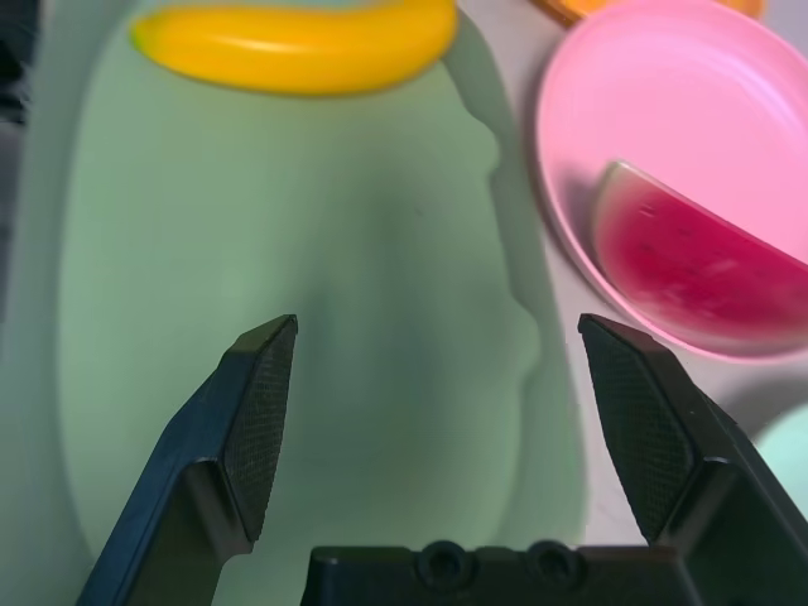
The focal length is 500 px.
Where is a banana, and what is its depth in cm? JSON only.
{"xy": [270, 49], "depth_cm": 22.2}
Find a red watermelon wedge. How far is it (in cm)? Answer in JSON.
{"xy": [700, 277], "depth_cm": 21.8}
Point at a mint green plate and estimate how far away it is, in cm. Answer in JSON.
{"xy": [195, 211], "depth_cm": 21.8}
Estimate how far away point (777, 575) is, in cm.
6.8
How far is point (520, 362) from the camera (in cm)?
22.8
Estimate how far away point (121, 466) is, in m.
0.18
